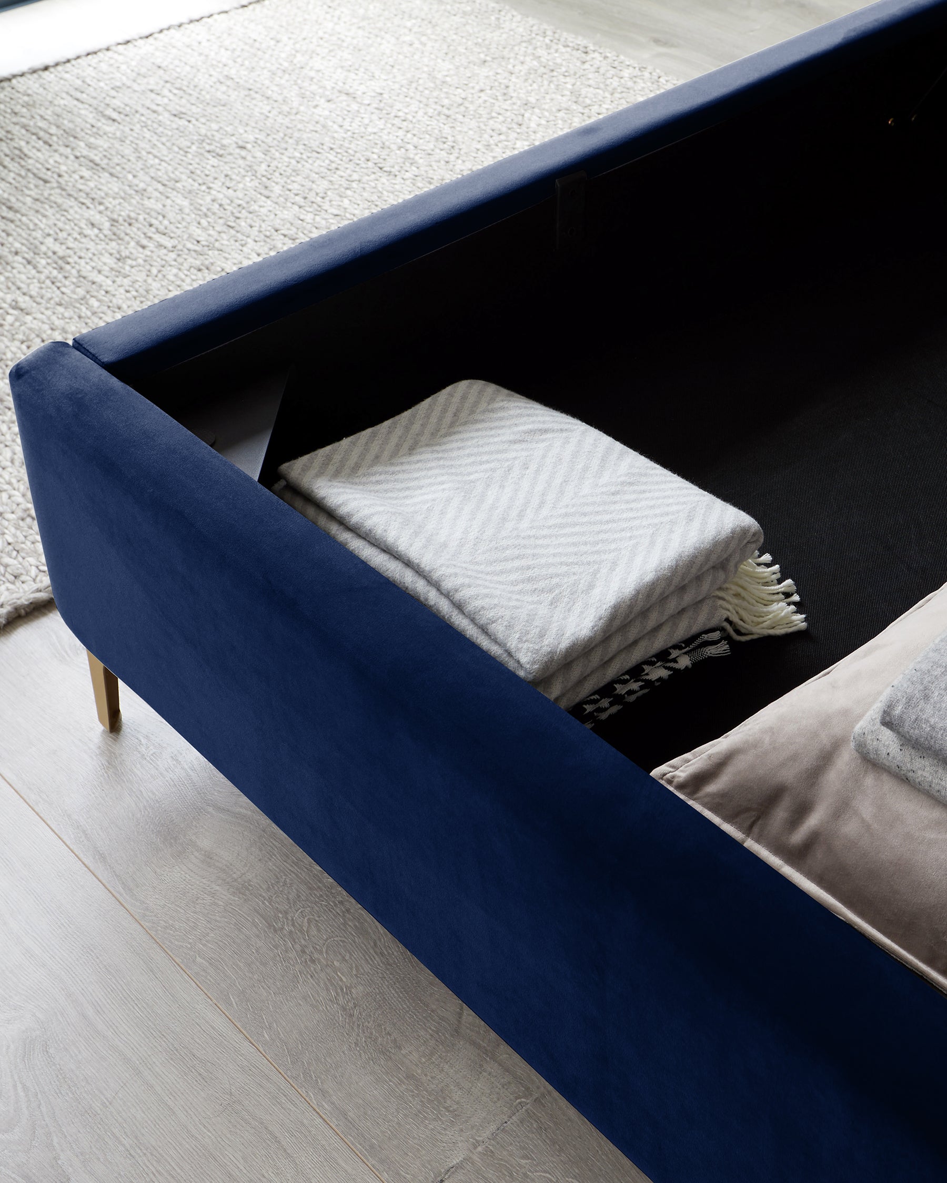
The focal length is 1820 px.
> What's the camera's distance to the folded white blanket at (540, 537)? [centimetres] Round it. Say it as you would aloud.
One hundred fifty-eight centimetres
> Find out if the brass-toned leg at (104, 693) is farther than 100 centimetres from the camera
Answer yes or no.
Yes
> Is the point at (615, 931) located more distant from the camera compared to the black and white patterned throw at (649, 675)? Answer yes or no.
No
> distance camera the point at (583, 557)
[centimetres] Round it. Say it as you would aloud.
One hundred fifty-six centimetres
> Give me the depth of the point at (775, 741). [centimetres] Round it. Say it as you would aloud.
One hundred forty-one centimetres
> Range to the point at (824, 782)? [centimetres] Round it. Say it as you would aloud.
One hundred thirty-eight centimetres
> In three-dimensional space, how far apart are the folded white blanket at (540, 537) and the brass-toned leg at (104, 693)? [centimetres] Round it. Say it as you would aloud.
Fifty-six centimetres
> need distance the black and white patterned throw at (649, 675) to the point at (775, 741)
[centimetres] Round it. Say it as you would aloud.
Twenty-one centimetres
